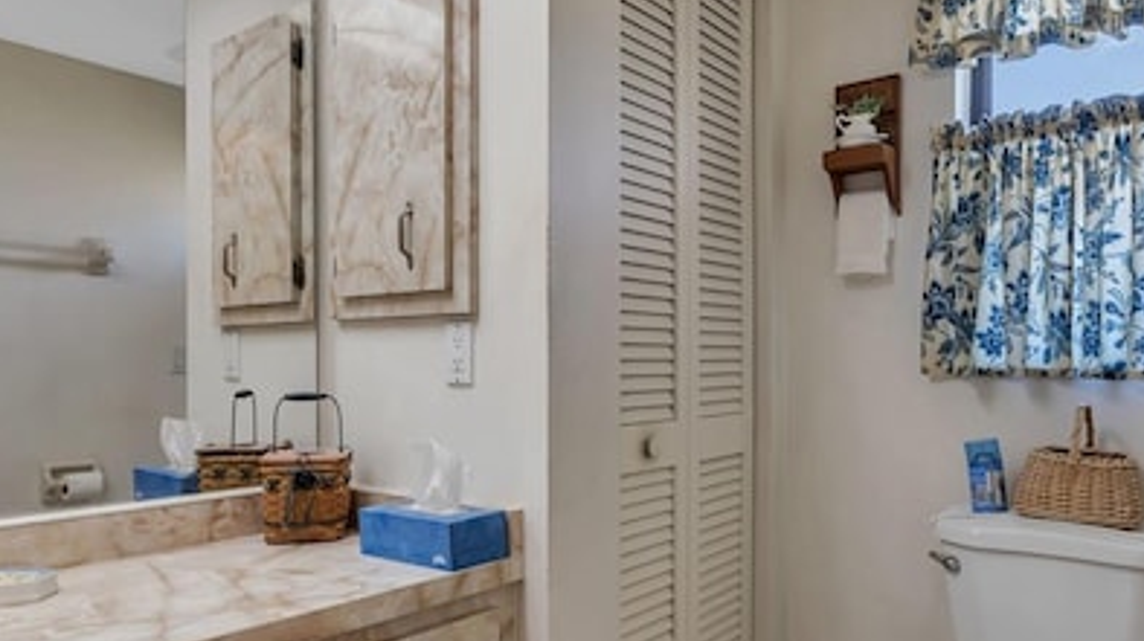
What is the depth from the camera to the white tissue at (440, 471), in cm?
151.2
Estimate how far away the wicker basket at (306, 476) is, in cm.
160.4
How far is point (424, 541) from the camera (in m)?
1.425
